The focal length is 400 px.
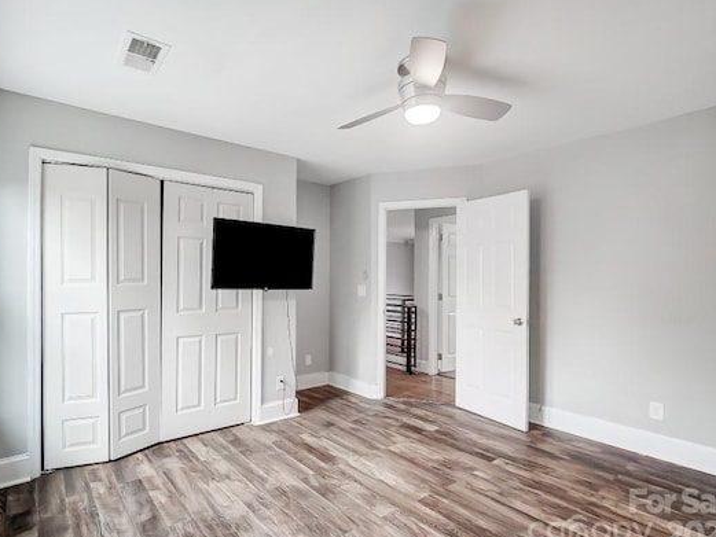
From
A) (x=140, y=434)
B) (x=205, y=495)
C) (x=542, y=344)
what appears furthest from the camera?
(x=542, y=344)

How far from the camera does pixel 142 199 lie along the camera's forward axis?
9.72ft

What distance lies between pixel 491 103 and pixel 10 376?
3.35 m

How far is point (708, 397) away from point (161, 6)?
413cm

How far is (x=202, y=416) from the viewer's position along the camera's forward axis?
335 centimetres

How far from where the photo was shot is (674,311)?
318 cm

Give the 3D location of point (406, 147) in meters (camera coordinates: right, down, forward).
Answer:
(0.42, -1.09, 3.73)

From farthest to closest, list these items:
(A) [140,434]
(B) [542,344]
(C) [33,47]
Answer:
(B) [542,344]
(A) [140,434]
(C) [33,47]

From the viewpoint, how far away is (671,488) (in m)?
2.75

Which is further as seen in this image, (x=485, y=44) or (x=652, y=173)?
(x=652, y=173)

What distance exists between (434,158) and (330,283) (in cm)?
200

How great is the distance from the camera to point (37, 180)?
2542 mm

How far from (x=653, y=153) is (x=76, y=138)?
4.29 metres

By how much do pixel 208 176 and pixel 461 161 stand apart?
97.8 inches

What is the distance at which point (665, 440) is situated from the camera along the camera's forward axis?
318cm

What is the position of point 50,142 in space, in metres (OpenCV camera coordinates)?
(-2.10, -0.86, 2.62)

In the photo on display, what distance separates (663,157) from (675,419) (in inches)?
77.8

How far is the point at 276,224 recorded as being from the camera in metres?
3.75

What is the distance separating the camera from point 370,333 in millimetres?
4629

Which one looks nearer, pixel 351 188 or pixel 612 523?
pixel 612 523

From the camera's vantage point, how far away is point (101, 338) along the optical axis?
2732mm

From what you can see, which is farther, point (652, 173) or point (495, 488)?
point (652, 173)

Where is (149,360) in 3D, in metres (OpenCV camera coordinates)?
(-1.63, 0.72, 3.02)
